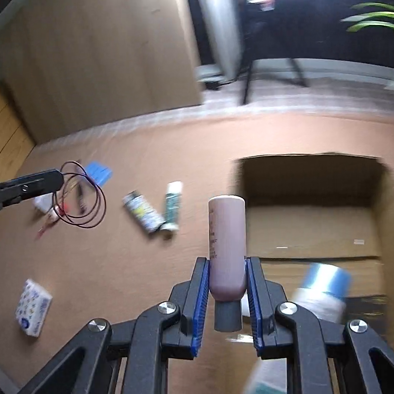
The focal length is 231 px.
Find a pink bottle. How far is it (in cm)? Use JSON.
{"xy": [226, 233], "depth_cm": 11.3}
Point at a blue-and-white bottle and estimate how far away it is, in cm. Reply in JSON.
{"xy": [322, 289], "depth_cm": 18.3}
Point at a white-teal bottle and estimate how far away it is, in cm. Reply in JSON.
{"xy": [267, 390], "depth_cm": 14.0}
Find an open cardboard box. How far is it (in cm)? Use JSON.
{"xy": [319, 229], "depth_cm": 24.1}
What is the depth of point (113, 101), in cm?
42.9
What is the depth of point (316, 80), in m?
0.42
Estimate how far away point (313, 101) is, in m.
0.38
